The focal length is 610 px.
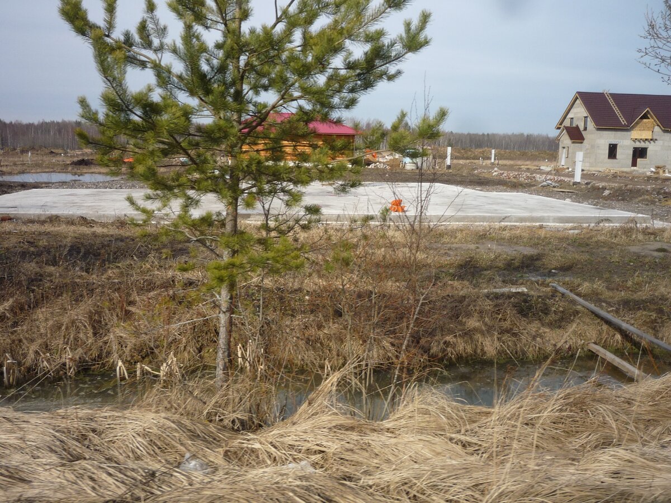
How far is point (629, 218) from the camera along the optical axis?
550 inches

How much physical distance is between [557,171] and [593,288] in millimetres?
31484

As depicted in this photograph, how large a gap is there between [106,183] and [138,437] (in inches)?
834

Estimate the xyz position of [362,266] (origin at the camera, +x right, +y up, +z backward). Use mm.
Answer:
(302, -168, -6930)

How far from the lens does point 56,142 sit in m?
61.7

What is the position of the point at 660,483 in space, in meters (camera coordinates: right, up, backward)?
(1.60, -1.15, -3.01)

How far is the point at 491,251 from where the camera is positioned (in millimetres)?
10641

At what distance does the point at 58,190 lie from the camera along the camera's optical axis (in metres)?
18.0

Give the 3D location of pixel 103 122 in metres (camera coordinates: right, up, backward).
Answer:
(-1.67, 0.93, -4.40)

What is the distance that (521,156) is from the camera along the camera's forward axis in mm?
59875

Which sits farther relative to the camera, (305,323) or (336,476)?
(305,323)

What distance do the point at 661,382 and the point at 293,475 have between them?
10.9ft

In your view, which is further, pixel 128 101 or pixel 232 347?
pixel 232 347

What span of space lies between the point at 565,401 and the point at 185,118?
330 centimetres

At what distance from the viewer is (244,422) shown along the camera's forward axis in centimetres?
457

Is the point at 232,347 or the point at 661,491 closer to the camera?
the point at 661,491

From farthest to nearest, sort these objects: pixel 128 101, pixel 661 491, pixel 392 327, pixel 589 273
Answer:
1. pixel 589 273
2. pixel 392 327
3. pixel 128 101
4. pixel 661 491

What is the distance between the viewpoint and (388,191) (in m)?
19.4

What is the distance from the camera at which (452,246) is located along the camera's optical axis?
1109 centimetres

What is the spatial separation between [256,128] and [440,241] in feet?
23.3

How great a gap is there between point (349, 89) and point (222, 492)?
309 cm

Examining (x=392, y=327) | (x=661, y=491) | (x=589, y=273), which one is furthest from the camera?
(x=589, y=273)

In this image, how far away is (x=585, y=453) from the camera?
355cm
